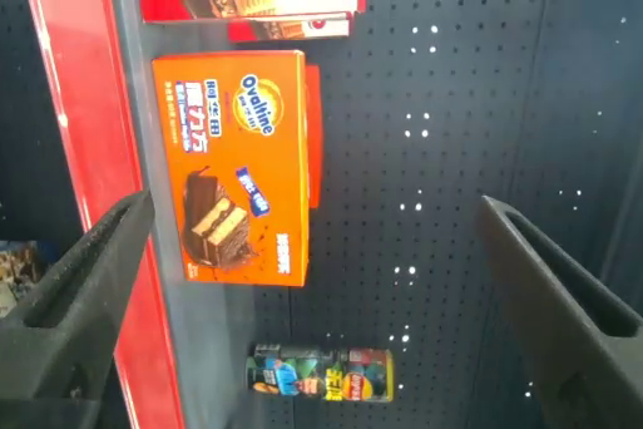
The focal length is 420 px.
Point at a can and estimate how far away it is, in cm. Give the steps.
Pixel: (335, 375)
Opposite edges: (318, 396), (321, 348)
Size in pixels = sqrt((321 - 318)**2 + (396 - 348)**2) = 48 px
True size ~ 6.3 cm
Depth = focal length * true size / size in pixels = 420 * 6.3 / 48 = 55.1 cm
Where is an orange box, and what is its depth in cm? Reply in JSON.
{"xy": [232, 93], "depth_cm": 26.2}
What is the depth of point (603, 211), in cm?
51.2
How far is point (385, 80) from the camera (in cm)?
48.0
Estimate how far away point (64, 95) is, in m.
0.225
